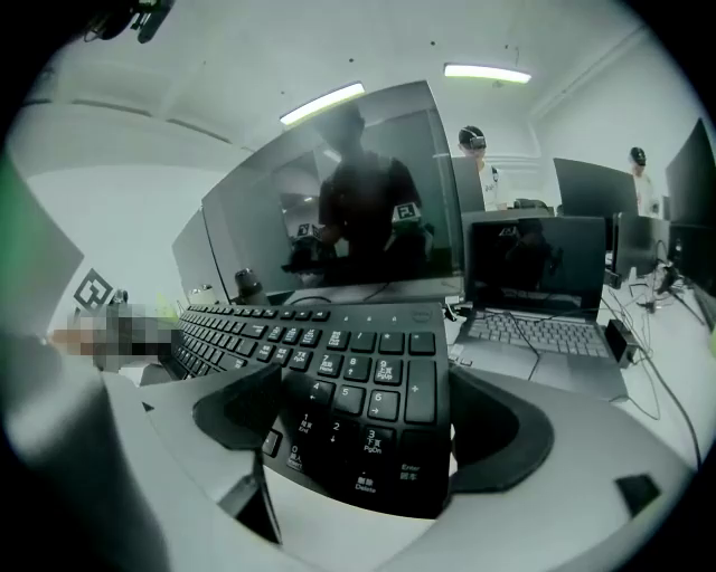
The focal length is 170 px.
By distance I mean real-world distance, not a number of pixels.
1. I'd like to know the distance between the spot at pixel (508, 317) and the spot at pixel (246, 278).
28.4 in
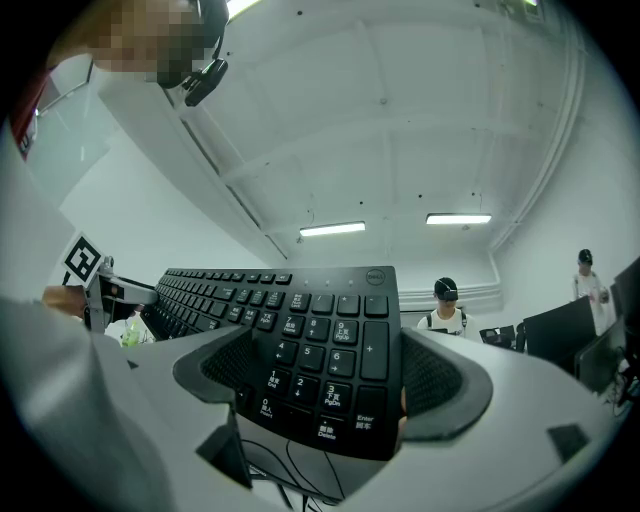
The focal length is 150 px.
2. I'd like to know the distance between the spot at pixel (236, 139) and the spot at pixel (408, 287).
171.1 in
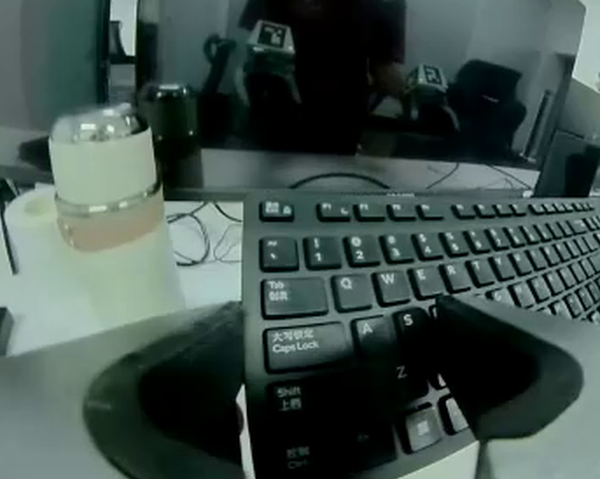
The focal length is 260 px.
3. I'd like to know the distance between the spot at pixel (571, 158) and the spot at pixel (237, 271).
31.8 in
